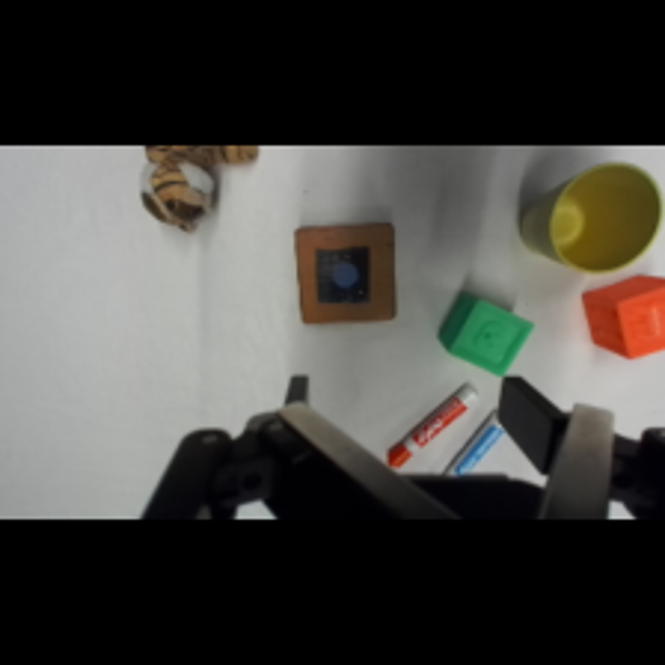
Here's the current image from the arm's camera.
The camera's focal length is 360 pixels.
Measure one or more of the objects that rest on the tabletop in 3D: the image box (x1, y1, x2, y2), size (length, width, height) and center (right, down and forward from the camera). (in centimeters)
- green cube block: [439, 294, 534, 377]; [6.2, 5.6, 4.8]; [14.0, -0.1, 34.3] cm

